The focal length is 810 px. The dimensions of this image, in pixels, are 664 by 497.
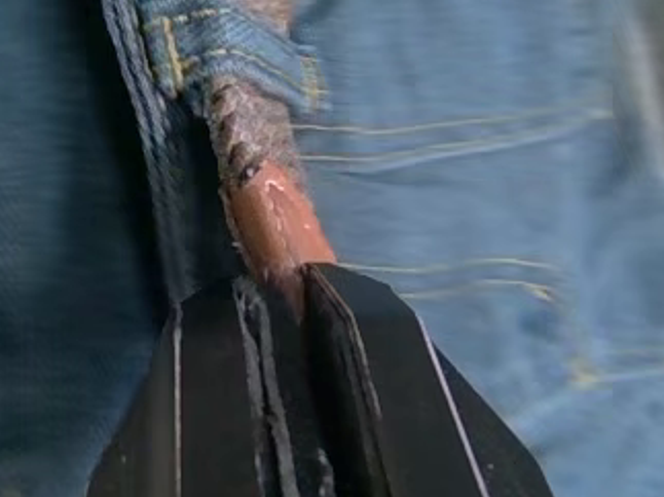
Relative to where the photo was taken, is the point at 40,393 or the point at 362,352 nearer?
the point at 362,352

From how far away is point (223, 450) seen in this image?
0.199 feet

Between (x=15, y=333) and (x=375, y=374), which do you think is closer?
(x=375, y=374)

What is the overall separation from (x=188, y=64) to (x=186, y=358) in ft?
0.183

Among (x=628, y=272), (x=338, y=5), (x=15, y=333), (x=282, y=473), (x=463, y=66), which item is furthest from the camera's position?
(x=628, y=272)

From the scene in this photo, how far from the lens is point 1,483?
103 mm

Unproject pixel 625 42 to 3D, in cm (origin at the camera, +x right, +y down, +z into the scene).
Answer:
(11.3, -8.0, 33.1)

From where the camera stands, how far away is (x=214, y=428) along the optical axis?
0.062 meters

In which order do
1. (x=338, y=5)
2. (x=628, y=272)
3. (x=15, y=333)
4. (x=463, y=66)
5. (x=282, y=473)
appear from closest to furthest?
(x=282, y=473) → (x=15, y=333) → (x=338, y=5) → (x=463, y=66) → (x=628, y=272)

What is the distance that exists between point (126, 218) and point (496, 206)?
147 millimetres

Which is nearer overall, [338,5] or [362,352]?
[362,352]

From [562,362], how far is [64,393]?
176 mm

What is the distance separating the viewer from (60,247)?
0.111m

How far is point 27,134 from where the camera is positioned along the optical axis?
11.2 cm

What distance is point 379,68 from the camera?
0.208m

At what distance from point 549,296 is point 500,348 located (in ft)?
0.138

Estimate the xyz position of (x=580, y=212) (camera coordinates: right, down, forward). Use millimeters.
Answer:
(86, -12, 297)

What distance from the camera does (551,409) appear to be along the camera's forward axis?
0.239 m

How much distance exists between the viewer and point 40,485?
0.105 meters

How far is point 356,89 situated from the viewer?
0.197 meters

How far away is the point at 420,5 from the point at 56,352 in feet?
0.532

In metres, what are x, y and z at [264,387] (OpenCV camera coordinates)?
(-0.006, 0.012, 0.070)

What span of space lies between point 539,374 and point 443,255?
0.054 metres
